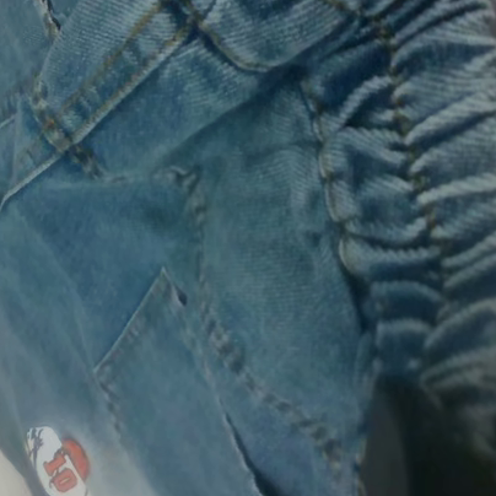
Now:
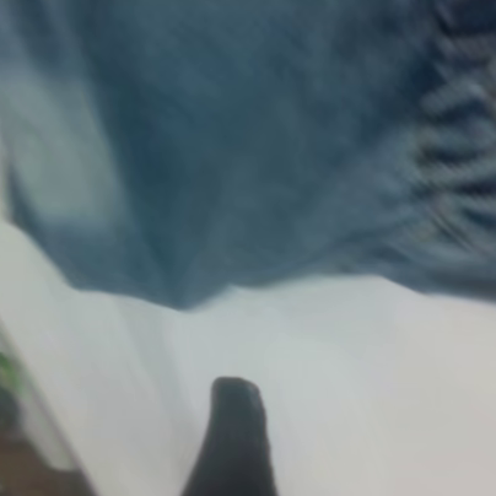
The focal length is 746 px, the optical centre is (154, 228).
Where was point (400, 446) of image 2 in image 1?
out of view
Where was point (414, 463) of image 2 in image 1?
out of view
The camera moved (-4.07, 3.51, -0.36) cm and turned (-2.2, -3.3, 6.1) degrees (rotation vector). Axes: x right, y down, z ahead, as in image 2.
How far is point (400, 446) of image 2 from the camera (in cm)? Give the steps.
Match in image 1: out of view, so can't triangulate
Estimated depth ≈ 29.3 cm
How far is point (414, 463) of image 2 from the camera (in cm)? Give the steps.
Match in image 1: out of view, so can't triangulate
Estimated depth ≈ 29.0 cm
